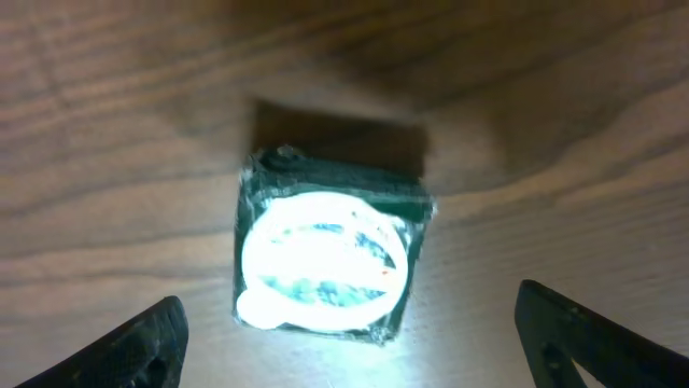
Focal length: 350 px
**how much further does the gripper need to advance to be level with the small dark green packet at <327, 259>
(in centimeters)**
around 1.8 centimeters

**In the left-right direction, how far is the small dark green packet at <327, 259> from the fingers (centimeters)?**
0.4 centimeters left

